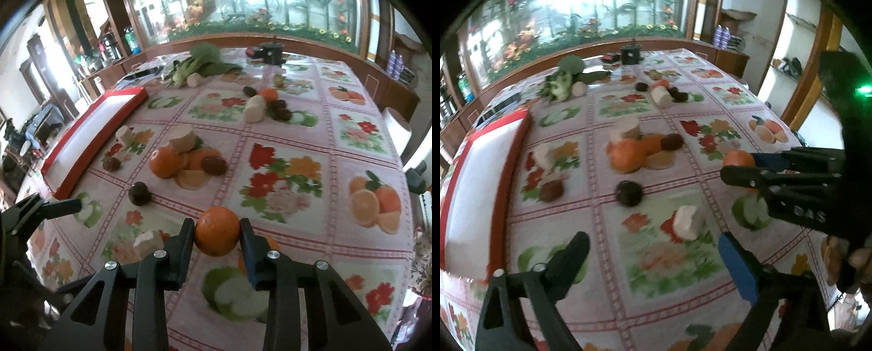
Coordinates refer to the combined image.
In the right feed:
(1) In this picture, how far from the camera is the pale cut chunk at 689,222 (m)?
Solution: About 0.131 m
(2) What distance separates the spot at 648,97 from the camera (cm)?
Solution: About 27.8 cm
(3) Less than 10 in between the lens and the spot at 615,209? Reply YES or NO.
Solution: YES
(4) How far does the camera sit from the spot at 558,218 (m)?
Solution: About 0.150 m
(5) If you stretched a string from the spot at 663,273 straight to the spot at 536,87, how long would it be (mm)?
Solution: About 540 mm
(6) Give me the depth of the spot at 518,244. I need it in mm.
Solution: About 128 mm
